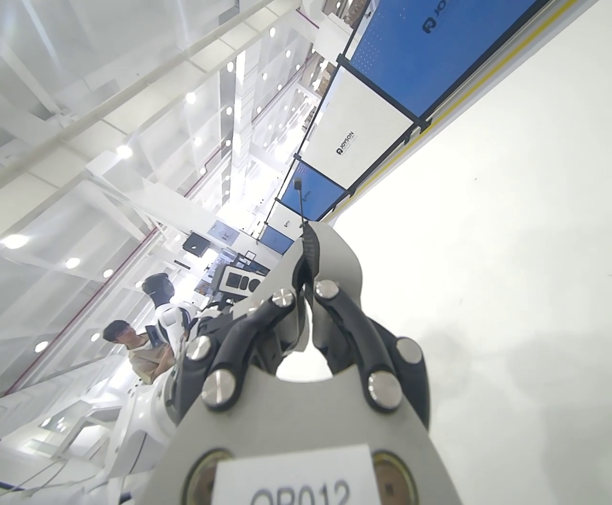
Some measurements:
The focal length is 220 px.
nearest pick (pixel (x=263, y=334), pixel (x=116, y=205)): Pixel (x=263, y=334)
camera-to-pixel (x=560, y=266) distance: 0.16 m
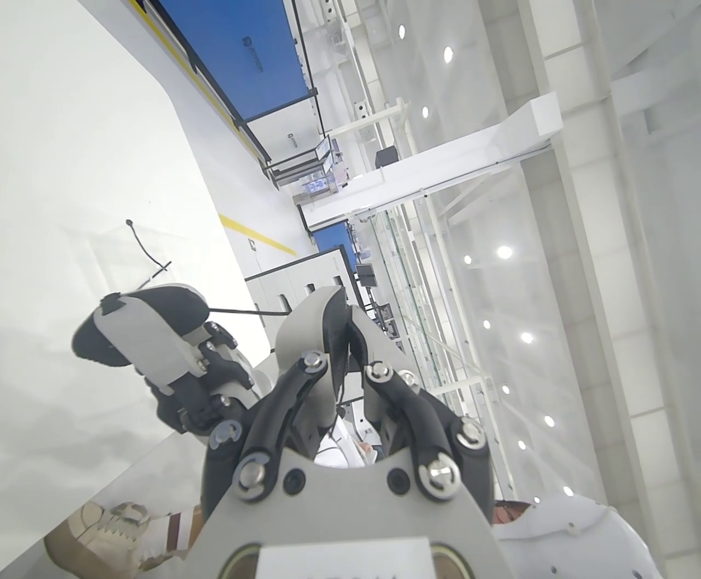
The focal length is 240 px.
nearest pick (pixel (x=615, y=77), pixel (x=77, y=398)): Pixel (x=77, y=398)
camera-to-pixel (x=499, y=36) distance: 2.78 m
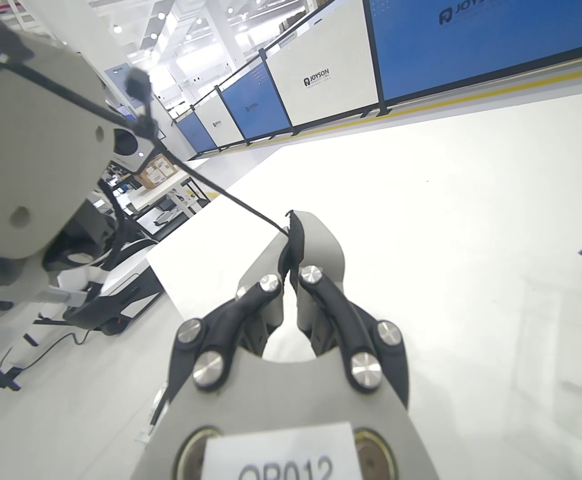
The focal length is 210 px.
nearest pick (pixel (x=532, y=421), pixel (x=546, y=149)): Pixel (x=532, y=421)
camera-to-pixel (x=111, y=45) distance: 2.48 m
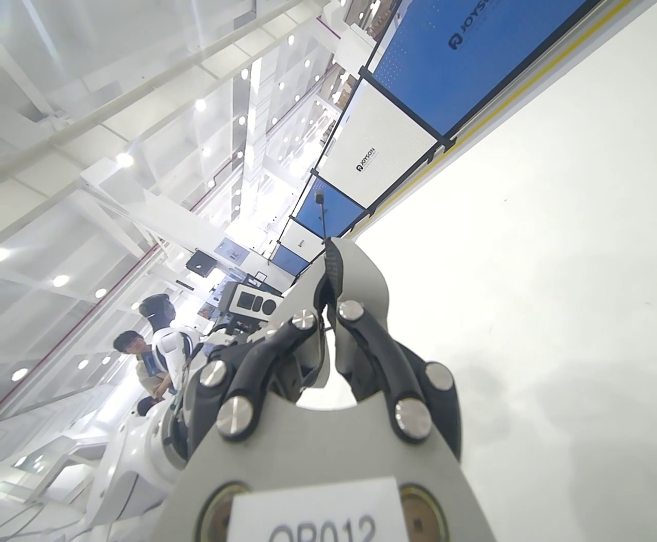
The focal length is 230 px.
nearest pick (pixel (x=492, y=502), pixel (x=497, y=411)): Pixel (x=492, y=502)
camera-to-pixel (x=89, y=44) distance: 2.35 m
